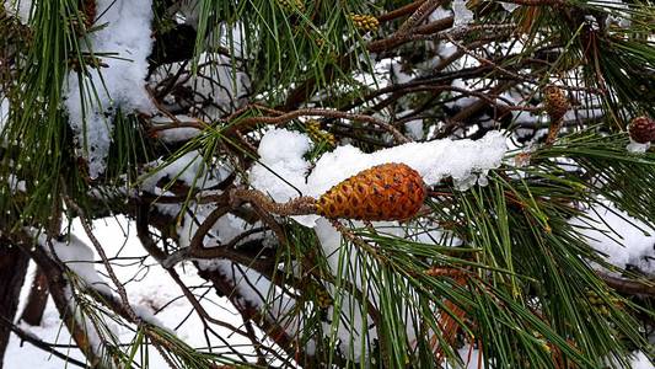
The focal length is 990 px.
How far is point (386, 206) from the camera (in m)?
0.756
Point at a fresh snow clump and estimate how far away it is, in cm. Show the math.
Position in the image: (353, 161)
Edges: (252, 171), (503, 156)
Size in the image = sqrt((503 - 252)^2 + (171 - 156)^2) = 251 px
True size: about 22.1 cm
Depth = focal length * true size / size in the image = 990 * 22.1 / 251 = 87.2 cm
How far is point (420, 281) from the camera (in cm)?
77.7
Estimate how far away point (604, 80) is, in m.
1.114
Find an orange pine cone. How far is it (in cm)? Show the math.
Position in the image: (375, 194)
Edges: (317, 204), (424, 186)
Size in the image = sqrt((424 - 317)^2 + (204 - 186)^2) = 109 px
True size: about 8.3 cm
Depth = focal length * true size / size in the image = 990 * 8.3 / 109 = 75.4 cm
